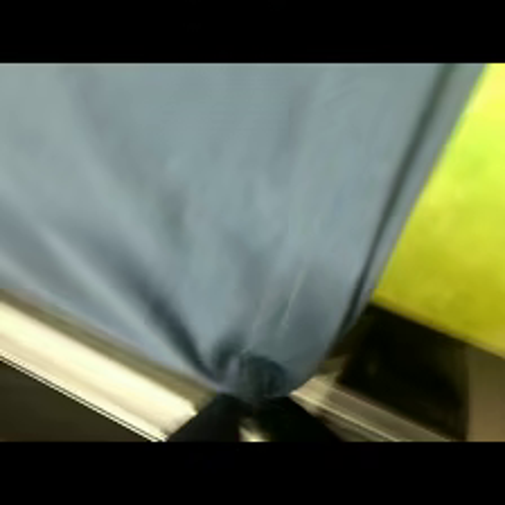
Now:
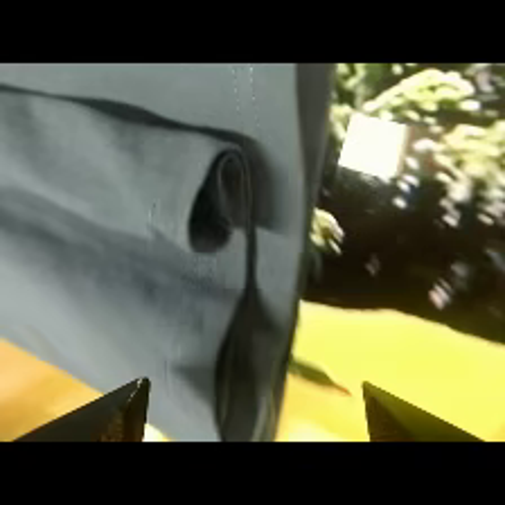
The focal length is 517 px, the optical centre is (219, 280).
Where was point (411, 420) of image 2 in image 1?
on the gripper
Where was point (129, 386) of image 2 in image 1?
on the gripper
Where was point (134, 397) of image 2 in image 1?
on the gripper
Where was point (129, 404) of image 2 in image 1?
on the gripper
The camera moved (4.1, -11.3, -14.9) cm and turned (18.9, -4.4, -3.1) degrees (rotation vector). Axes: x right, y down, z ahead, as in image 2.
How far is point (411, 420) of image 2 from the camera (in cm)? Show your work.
Match in image 1: it moves with the camera, so can't triangulate
Estimated depth ≈ 15.2 cm
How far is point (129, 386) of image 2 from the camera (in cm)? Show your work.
Match in image 1: it moves with the camera, so can't triangulate
Estimated depth ≈ 18.2 cm
